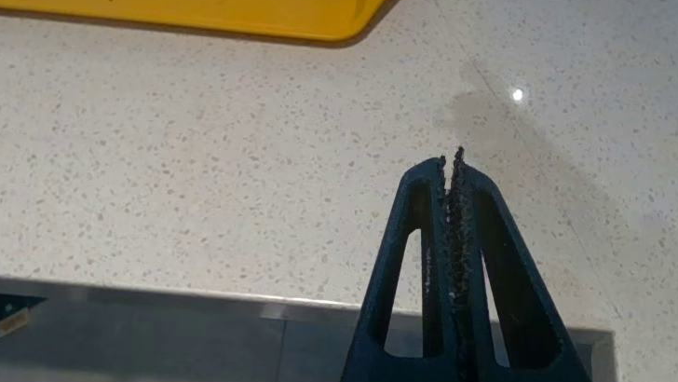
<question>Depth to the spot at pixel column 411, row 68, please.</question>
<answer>16.5 in</answer>
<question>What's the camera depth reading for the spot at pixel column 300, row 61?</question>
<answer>16.7 in</answer>
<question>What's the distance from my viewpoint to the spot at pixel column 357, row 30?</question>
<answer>16.6 in</answer>
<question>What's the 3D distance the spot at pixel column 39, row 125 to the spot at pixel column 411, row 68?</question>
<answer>9.8 in</answer>
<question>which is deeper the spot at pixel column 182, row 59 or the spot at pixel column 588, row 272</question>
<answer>the spot at pixel column 182, row 59</answer>
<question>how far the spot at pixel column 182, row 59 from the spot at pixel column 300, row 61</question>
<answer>3.2 in</answer>
